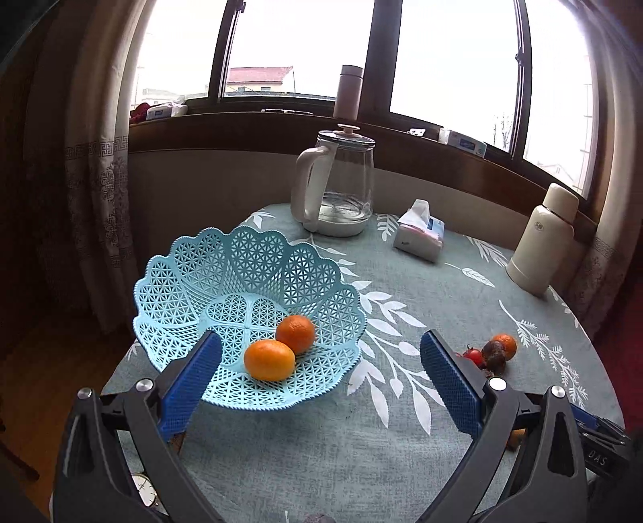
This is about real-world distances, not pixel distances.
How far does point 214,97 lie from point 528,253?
101.3 centimetres

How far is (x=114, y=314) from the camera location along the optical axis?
0.864 meters

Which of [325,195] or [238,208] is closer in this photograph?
[325,195]

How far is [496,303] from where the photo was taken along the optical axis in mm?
347

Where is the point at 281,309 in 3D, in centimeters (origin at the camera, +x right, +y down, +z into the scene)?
(-4.4, 5.2, 28.1)

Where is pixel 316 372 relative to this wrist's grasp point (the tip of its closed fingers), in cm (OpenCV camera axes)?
(-0.2, 5.9, 7.0)

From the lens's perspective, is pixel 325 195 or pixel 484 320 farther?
pixel 325 195

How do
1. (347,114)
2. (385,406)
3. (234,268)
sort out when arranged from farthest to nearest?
(347,114) → (234,268) → (385,406)

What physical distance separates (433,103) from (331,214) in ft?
1.941

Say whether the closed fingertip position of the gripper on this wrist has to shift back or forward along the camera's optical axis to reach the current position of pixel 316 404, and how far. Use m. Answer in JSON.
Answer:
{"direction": "forward", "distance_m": 0.061}

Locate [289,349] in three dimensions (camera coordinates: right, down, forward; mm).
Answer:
(-25, 73, 203)

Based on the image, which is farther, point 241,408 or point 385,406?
point 385,406

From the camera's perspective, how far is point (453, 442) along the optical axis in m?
0.160

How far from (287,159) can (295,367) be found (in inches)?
22.22

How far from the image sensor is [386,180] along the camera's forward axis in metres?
0.631

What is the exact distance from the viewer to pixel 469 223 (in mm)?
643

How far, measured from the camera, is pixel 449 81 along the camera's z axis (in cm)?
57.8

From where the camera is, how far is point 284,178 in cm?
65.6

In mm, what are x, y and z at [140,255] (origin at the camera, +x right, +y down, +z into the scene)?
(-762, -37, 853)

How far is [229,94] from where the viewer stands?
685 mm

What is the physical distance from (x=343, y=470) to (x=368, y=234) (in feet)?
1.422

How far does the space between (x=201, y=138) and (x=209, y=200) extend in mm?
203

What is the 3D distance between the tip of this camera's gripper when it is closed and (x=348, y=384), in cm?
11.8

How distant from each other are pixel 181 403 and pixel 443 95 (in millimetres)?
939

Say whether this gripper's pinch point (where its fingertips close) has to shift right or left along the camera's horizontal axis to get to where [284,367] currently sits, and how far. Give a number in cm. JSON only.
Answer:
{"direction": "left", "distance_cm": 2.8}

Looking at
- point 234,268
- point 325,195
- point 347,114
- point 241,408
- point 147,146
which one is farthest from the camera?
point 147,146

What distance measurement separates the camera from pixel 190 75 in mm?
609
